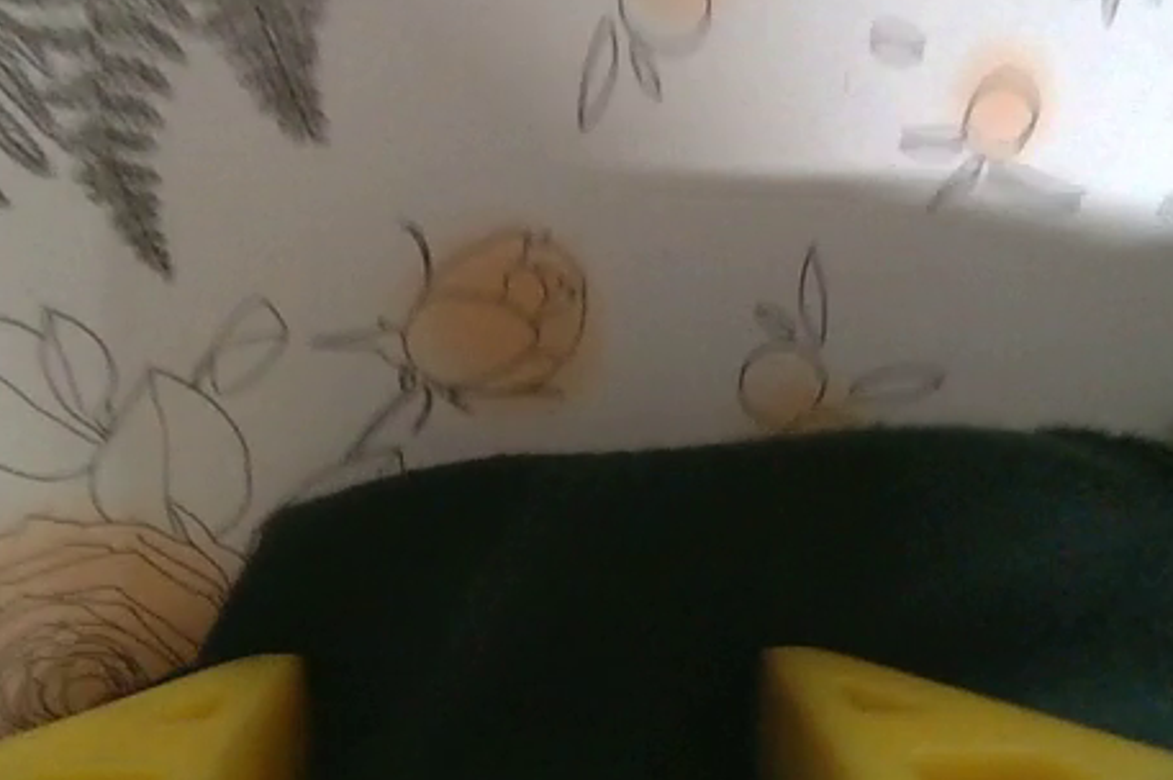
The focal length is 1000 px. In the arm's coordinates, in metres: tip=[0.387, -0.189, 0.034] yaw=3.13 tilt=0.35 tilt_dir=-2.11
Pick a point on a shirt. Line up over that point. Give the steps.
Shirt: at (712, 583)
Spot straight below the gripper: (532, 692)
Gap right in the picture ≈ 0.019 m
Gap up in the picture ≈ 0.008 m
Picture right, in the arm's axes = (cos(yaw), sin(yaw)) = (cos(3.13), sin(3.13)) = (-1.000, 0.012)
Picture up, in the arm's axes = (-sin(yaw), cos(yaw)) = (-0.012, -1.000)
Move = gap right × picture right + gap up × picture up = 0.019 × (-1.000, 0.012) + 0.008 × (-0.012, -1.000) = (-0.019, -0.008) m
New position = tip + move = (0.387, -0.189) + (-0.019, -0.008) = (0.368, -0.197) m
Length of the move = √((-0.019)² + (-0.008)²) = 0.021 m
Already lined up (within 0.02 m)? 0.021 ≥ 0.02, so no
